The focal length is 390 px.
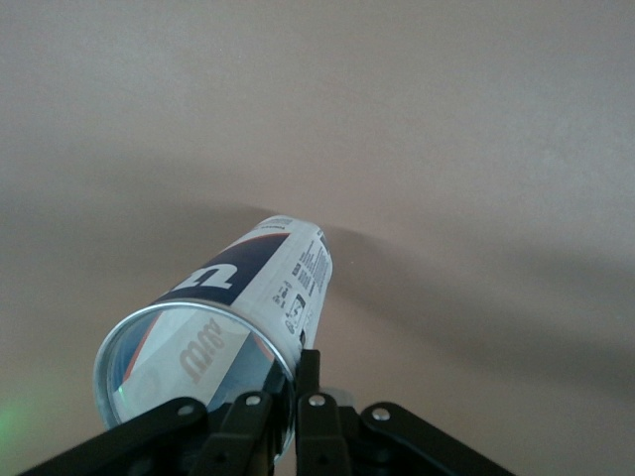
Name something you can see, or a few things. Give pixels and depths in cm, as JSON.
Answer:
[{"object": "table", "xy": [476, 119], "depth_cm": 36.1}]

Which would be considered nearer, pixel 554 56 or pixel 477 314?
pixel 554 56

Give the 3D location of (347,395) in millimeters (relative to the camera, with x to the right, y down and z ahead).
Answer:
(29, 163, 408)

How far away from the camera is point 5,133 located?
0.41 metres

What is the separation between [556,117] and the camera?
0.35 m

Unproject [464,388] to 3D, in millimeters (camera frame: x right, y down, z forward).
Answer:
(159, 161, 422)

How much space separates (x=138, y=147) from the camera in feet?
1.30

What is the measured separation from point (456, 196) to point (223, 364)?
0.28m

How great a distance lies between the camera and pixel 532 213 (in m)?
0.38

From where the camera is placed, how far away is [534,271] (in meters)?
0.39

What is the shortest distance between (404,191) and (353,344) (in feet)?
0.57

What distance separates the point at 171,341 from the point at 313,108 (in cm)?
26.8

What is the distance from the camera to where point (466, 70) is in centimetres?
35.3

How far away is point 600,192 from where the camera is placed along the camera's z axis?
36.5cm

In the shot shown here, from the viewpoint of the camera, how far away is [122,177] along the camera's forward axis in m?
0.41

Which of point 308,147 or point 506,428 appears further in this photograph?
point 506,428

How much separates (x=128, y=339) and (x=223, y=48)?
1.017ft

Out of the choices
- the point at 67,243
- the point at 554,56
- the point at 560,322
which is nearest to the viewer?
the point at 554,56
